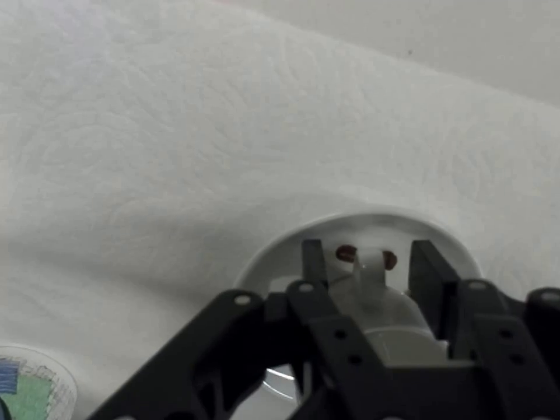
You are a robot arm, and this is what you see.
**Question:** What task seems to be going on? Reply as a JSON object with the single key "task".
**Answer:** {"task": "grasping or releasing a white cup by its handle over a white dish"}

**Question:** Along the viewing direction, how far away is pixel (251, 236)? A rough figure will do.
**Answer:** 19 centimetres.

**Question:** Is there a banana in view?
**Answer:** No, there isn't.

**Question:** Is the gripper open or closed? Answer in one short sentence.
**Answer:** The gripper is open.

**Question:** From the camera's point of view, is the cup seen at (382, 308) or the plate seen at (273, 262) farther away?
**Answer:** The plate.

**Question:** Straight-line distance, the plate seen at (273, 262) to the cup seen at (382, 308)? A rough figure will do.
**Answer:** 6 centimetres.

